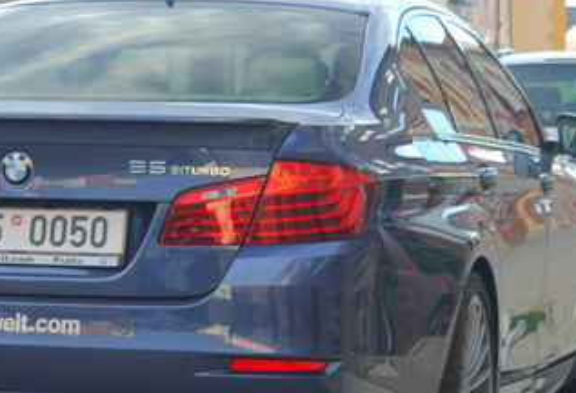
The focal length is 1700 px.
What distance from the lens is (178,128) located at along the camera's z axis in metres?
4.18

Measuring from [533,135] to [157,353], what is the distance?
2.77 metres

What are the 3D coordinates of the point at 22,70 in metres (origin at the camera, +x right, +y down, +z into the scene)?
(-0.76, -0.36, 4.86)

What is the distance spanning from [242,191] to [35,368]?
672mm

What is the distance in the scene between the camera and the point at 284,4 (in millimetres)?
5197

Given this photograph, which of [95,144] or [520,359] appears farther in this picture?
[520,359]

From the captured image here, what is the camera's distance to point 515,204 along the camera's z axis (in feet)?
18.3

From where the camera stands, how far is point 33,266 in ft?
13.8

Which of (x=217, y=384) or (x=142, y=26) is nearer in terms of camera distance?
(x=217, y=384)

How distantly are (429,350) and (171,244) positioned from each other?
31.6 inches

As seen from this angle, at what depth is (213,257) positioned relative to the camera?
412 centimetres

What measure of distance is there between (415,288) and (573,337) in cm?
216

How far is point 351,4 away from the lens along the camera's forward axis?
5185 millimetres

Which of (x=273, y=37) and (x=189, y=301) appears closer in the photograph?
(x=189, y=301)

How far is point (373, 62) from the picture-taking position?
4.80m

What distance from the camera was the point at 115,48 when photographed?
16.0 ft

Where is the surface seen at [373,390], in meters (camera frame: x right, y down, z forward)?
(0.21, 0.48, 4.27)

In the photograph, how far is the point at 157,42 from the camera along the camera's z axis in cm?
490

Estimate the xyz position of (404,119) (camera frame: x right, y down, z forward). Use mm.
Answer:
(321, -213, 4739)

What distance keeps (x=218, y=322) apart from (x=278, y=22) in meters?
1.25

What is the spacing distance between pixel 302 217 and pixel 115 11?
1303 millimetres
